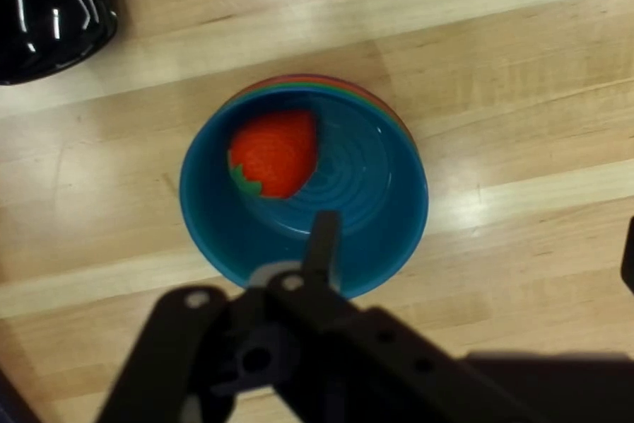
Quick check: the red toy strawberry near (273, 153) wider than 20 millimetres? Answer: yes
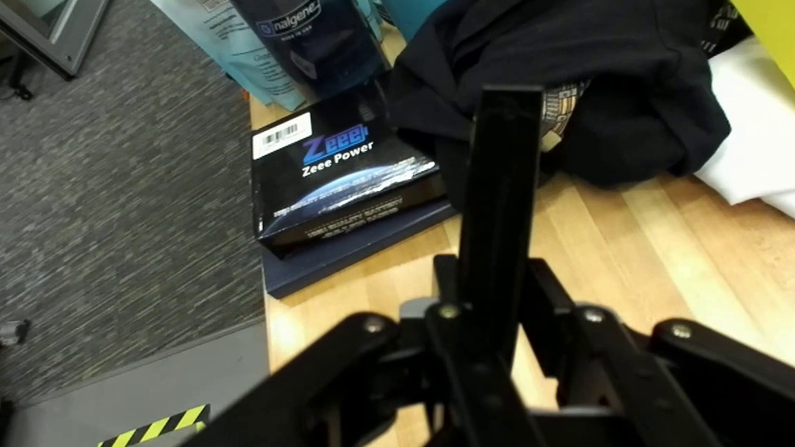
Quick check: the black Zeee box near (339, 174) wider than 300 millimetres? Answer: no
